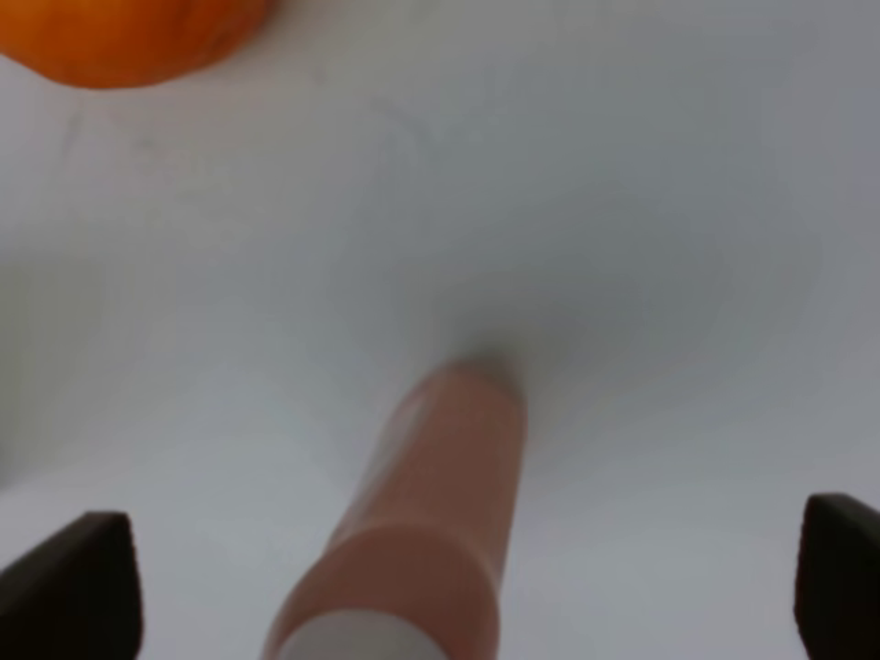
Question: If the bottle at (428, 510) started tipping sideways toward the tangerine at (123, 33), which side of the bottle at (428, 510), right or left as the camera sees it, would need a brace?
Answer: left

Question: Which way, right or left, should a helper shove the tangerine at (123, 33), as seen by the camera, so the gap between it and the gripper shrinks?
Answer: right

